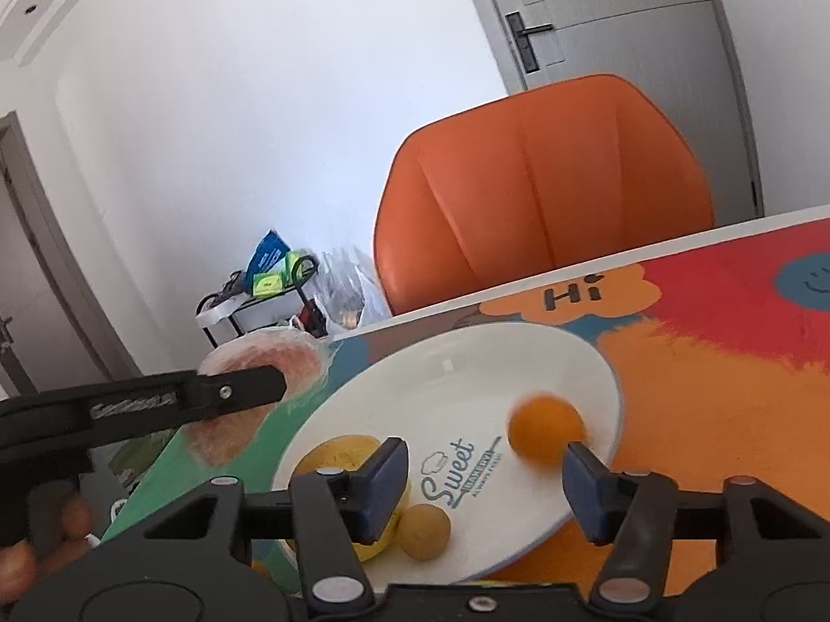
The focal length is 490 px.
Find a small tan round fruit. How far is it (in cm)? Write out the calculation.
Pixel: (425, 531)
Edge pixels: (398, 525), (449, 540)
Size in the image = sqrt((449 - 398)^2 + (540 - 525)^2) = 53 px
True size: about 2.4 cm
Depth = focal length * true size / size in the image = 490 * 2.4 / 53 = 22.2 cm
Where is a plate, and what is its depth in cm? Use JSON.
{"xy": [469, 373], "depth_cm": 32.2}
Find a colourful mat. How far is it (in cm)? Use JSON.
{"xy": [796, 425], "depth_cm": 21.3}
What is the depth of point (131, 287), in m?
2.207
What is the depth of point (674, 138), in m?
0.555
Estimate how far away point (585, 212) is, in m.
0.660
